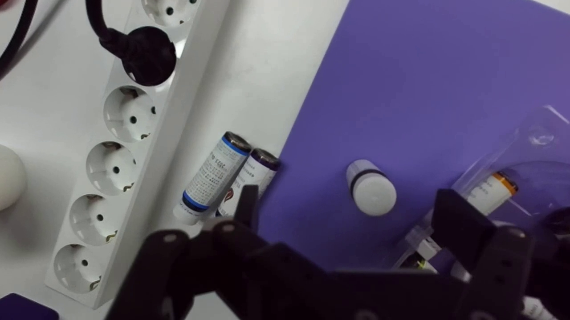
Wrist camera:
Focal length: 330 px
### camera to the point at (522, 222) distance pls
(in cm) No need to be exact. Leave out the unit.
24

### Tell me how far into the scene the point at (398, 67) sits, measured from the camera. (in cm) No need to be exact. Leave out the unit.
24

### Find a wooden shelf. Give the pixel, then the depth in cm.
not visible

